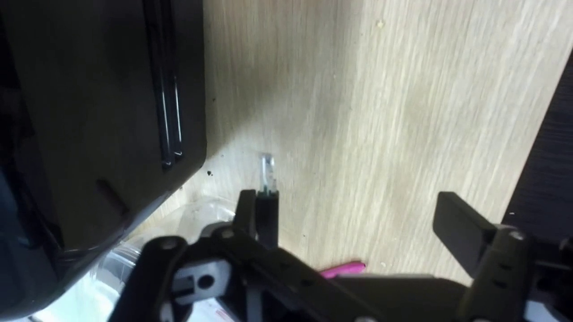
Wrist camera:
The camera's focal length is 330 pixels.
**For the spot at (63,83) and the bread toaster seen at (102,107), which is farther from the camera?
1) the spot at (63,83)
2) the bread toaster seen at (102,107)**
2)

**Can you tell how far the spot at (36,224) is from the camera?
1) 0.148 m
2) 0.322 m**
1)

**Estimate how far from the lens the spot at (336,239) is.
1) 0.629 m
2) 0.288 m**
2)

**how far is it the bread toaster seen at (102,107) to the spot at (36,224)
1) 0.063 m
2) 0.134 m**
1)

**Quick one: the spot at (298,136) or the spot at (34,164), which is farther out from the camera?
1) the spot at (34,164)
2) the spot at (298,136)**
2)

**How far away from the viewer does the spot at (354,116) sit?
1) 0.113 m
2) 0.055 m
3) 0.230 m
4) 0.027 m**
3)

**Measure how far the spot at (354,116) and the spot at (63,83) are from each other.
1) 0.324 m
2) 0.169 m**
2)

**What is the distance between the camera and the spot at (307,78)?
1) 0.130 m
2) 0.228 m**
2)

